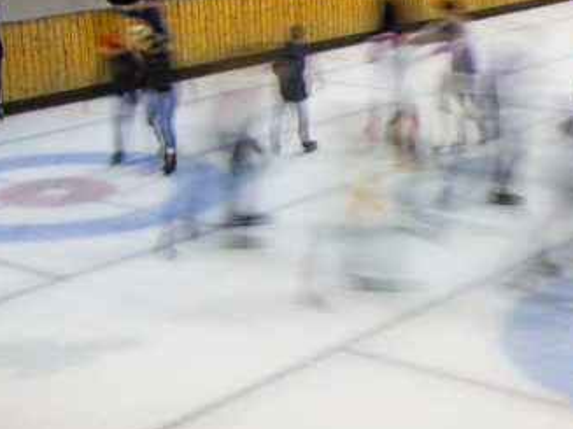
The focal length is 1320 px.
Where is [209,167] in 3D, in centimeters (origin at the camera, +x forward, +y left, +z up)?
(1422, 79, 50)

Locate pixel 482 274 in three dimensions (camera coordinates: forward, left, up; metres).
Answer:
(10.66, -1.58, -0.49)

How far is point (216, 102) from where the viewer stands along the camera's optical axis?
1730 cm

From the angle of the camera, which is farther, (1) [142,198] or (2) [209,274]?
(1) [142,198]

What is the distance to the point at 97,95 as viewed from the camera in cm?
1823

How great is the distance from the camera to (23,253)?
1178 centimetres

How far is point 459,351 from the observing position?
9.15 m

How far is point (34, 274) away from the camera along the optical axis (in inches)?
443

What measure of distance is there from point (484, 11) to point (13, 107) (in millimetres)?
9856

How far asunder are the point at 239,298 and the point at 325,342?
1.19 m

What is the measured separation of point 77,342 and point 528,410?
11.0ft

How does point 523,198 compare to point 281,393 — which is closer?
point 281,393

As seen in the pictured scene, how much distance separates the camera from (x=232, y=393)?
28.7 feet

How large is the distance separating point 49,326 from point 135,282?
99cm

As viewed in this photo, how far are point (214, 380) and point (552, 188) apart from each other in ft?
16.8

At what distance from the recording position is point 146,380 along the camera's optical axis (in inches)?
357

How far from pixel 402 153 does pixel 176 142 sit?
10.9 feet

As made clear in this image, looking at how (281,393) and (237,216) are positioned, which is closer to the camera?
(281,393)

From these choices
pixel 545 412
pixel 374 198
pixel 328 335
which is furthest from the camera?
pixel 374 198

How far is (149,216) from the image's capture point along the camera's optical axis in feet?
41.6

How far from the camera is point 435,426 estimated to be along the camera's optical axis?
8.07 metres

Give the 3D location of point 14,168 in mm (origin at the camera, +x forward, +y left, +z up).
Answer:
(14646, 2812, 497)

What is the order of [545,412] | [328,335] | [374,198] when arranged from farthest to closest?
1. [374,198]
2. [328,335]
3. [545,412]
